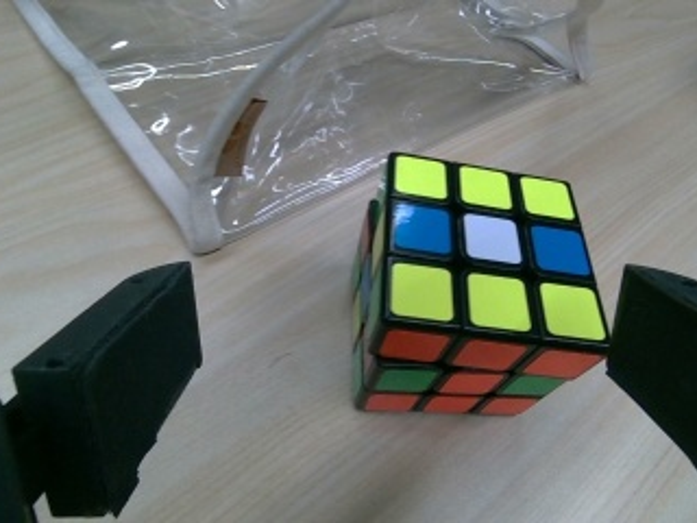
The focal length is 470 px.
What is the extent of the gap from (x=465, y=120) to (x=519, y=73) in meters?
0.064

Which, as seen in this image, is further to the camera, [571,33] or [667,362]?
[571,33]

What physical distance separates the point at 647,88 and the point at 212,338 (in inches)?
11.79

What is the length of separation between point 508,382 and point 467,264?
0.123ft

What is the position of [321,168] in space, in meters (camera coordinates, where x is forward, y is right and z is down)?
(0.209, -0.012, -0.041)

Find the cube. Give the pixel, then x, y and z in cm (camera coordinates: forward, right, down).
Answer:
[478, 284], at (11.5, 3.2, 0.6)

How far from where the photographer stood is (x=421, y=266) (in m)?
0.116

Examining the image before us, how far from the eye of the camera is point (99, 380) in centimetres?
6.4

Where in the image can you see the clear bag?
(336, 75)

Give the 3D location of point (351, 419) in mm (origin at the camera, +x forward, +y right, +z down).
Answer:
(150, 1, 50)

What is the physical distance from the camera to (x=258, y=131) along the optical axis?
0.707ft

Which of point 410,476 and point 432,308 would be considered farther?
point 410,476

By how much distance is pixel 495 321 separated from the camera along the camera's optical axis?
0.110 meters

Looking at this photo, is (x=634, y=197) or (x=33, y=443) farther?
(x=634, y=197)

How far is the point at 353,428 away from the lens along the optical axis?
14.9 centimetres

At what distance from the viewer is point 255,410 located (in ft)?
0.486

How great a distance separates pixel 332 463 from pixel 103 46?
222 millimetres

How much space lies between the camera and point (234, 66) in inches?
9.44

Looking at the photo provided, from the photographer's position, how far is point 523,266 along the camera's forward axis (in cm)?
12.0
